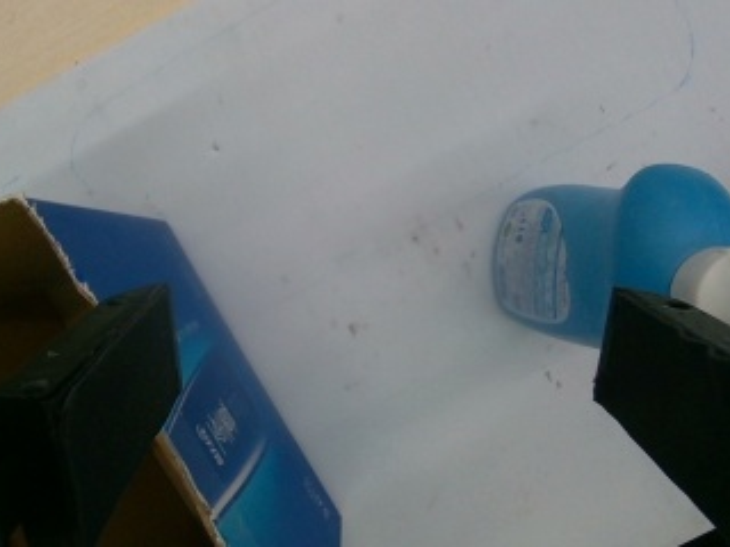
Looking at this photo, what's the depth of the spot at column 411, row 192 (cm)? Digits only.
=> 34.4
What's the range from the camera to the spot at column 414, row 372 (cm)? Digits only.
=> 35.6
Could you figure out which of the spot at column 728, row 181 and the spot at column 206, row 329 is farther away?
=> spot at column 728, row 181
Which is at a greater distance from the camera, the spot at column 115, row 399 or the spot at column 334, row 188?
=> spot at column 334, row 188
